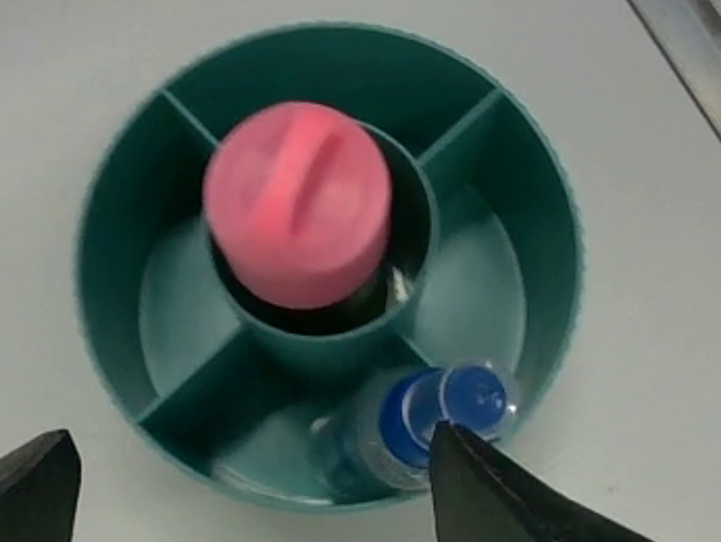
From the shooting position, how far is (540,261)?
28.2 centimetres

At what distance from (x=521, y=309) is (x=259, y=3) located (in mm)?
179

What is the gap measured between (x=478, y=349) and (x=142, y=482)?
0.454 ft

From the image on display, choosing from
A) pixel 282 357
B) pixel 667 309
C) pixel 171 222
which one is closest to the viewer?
pixel 282 357

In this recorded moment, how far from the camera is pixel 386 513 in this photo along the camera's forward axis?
309mm

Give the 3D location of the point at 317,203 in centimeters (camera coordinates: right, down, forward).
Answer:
(-1.0, -1.4, 18.0)

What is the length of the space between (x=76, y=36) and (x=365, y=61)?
0.546 ft

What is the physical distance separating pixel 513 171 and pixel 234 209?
12.4cm

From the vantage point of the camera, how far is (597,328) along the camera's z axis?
1.088 feet

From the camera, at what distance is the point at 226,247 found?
0.183m

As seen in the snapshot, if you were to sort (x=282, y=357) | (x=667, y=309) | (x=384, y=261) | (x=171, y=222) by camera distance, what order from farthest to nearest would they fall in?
(x=667, y=309) → (x=171, y=222) → (x=282, y=357) → (x=384, y=261)

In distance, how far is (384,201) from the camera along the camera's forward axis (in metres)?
0.186

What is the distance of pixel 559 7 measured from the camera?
0.371 metres

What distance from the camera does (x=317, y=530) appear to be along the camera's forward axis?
0.307m

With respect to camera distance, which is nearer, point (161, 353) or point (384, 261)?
point (384, 261)

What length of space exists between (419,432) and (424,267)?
4.1 cm

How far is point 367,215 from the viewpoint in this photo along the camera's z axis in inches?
7.23

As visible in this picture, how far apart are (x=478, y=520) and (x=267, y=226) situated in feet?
0.282

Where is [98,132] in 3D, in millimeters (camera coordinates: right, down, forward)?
(-113, -60, 352)

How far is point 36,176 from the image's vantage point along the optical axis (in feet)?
1.135

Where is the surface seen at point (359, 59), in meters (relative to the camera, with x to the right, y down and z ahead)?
(-0.001, -0.066, 0.266)

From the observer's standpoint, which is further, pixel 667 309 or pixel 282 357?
pixel 667 309

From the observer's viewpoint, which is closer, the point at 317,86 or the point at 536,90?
the point at 317,86
